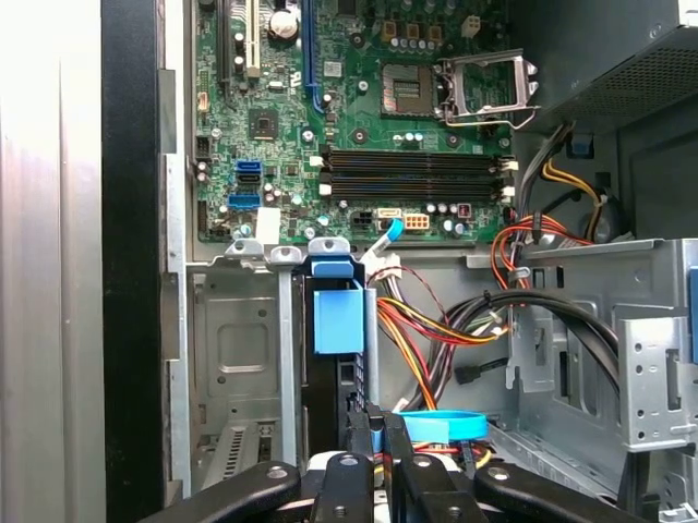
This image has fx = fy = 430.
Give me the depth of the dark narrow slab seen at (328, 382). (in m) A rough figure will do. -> ~0.18 m.
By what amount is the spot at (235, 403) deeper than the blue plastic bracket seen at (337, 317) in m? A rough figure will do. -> ~0.14 m.
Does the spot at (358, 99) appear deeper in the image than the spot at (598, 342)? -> Yes.
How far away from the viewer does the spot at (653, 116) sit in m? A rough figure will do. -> ~0.33 m.
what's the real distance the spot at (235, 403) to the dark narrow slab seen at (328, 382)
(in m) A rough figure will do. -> ~0.16 m.
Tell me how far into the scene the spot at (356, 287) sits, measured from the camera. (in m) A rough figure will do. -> ~0.18 m.
